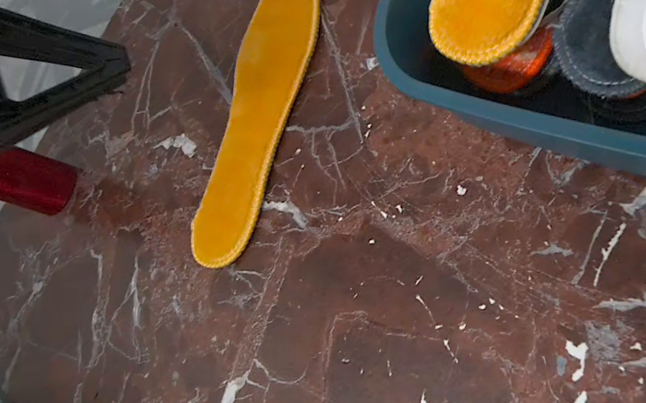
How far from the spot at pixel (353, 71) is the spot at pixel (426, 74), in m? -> That's roughly 0.109 m.
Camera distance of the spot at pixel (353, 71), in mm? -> The camera is 382 mm from the spot at pixel (353, 71).
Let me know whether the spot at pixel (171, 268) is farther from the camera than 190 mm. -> yes
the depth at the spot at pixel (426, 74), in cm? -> Its depth is about 28.1 cm.
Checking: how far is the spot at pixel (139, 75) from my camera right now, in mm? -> The camera is 560 mm from the spot at pixel (139, 75).
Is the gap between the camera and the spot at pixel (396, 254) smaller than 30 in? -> yes
